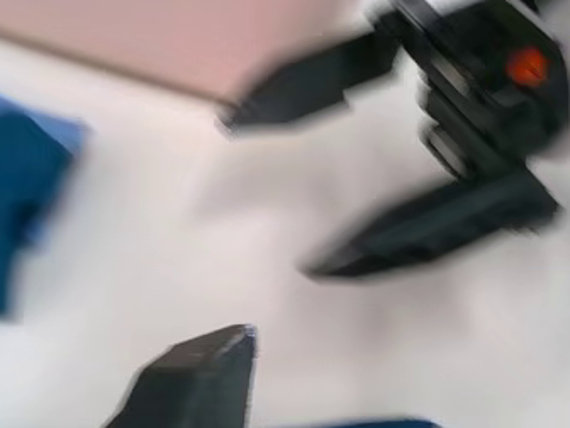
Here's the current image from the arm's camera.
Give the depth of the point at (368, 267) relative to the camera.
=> 18.9 centimetres
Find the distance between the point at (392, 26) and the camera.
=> 23.4 centimetres
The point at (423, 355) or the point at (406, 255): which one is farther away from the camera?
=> The point at (423, 355)
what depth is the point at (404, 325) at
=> 24.8 centimetres
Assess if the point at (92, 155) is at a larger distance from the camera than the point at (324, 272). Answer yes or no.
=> Yes
